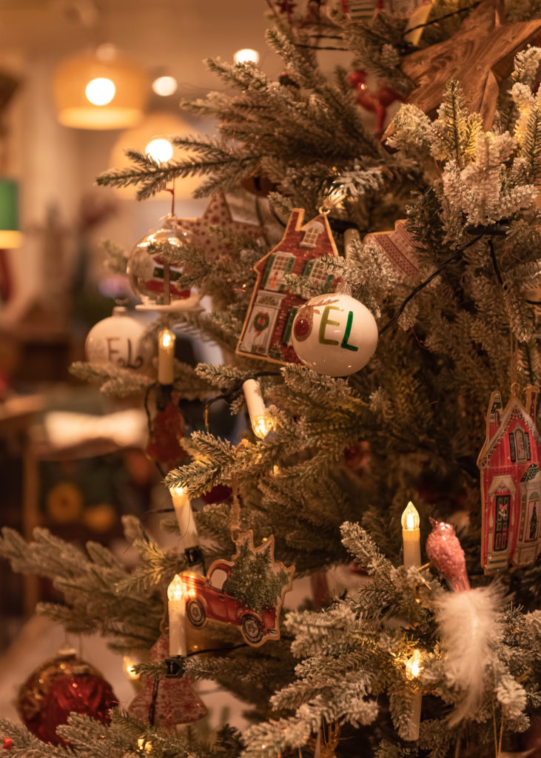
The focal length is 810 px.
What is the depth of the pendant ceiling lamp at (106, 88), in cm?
265.0
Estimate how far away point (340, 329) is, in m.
0.69
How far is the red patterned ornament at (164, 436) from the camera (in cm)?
100.4
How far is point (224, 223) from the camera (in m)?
1.02
